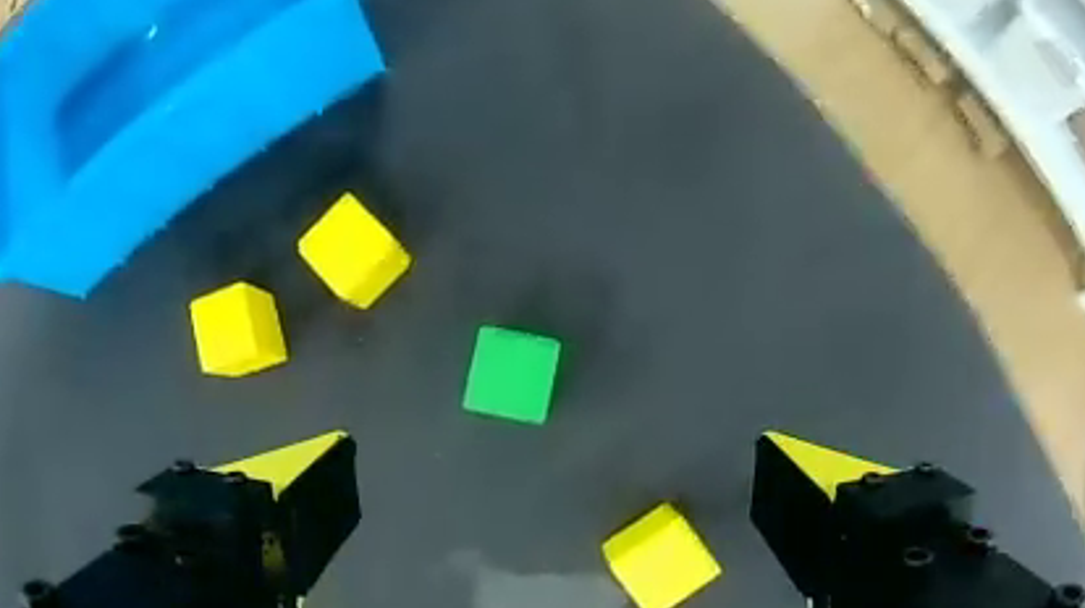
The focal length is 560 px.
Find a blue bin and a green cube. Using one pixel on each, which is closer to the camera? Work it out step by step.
Blue bin: pixel (205, 30), depth ≈ 25.9 cm
Green cube: pixel (514, 365), depth ≈ 19.0 cm
Comparison: 19.0 < 25.9
Closer to the camera: green cube
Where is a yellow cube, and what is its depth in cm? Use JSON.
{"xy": [659, 556], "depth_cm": 17.1}
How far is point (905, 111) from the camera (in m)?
1.079
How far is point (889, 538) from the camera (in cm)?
6.1
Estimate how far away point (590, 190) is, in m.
0.238
